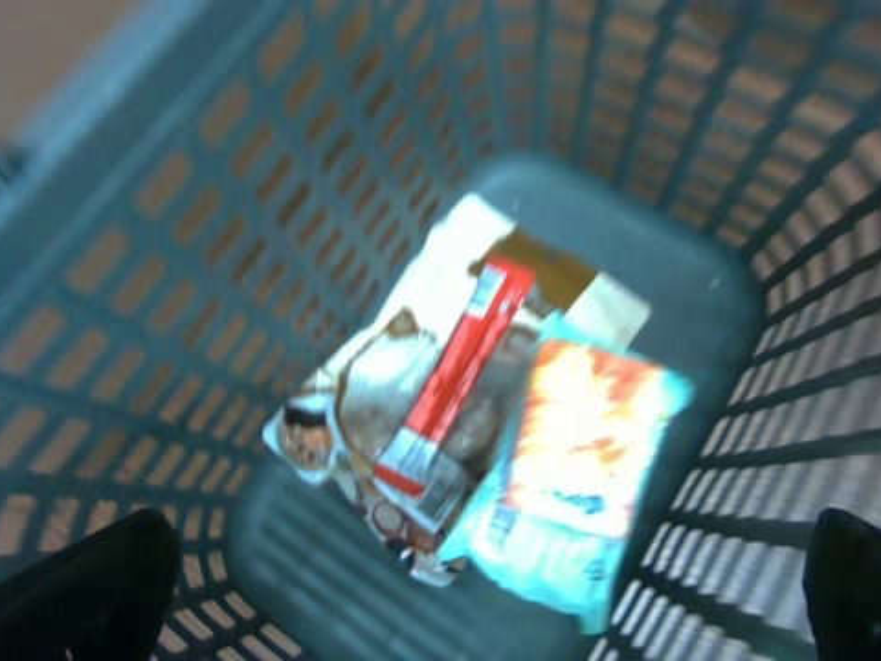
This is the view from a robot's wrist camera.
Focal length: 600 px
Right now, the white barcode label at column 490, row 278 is 302 millimeters from the gripper tips.
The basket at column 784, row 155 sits 303 millimeters from the gripper's fingertips.
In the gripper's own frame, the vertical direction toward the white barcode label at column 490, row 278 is down.
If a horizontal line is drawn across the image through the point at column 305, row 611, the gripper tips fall above it.
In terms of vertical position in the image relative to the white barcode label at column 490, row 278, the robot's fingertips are further down.
